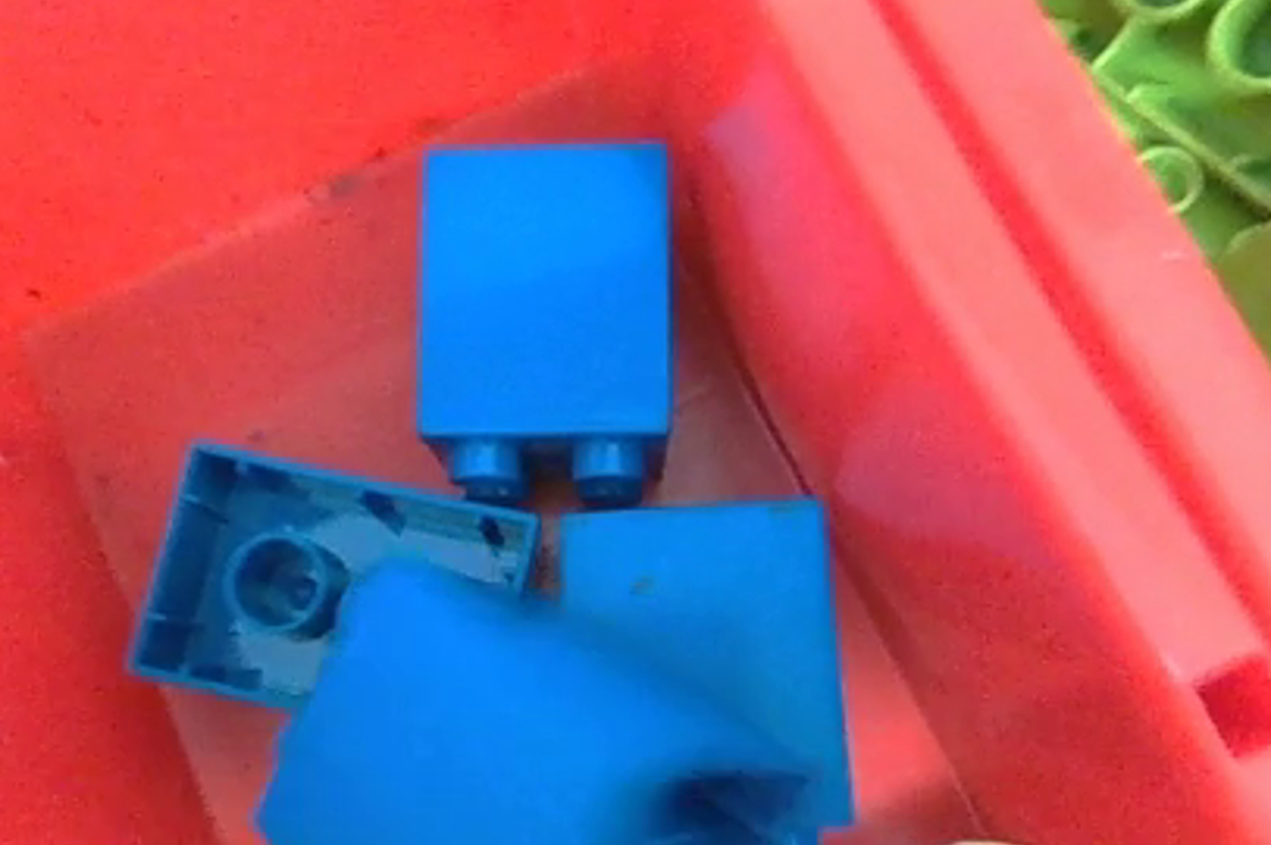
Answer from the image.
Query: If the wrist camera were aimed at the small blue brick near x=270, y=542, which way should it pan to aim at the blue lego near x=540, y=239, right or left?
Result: Right.
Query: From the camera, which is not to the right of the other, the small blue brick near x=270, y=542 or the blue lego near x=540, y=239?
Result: The small blue brick.
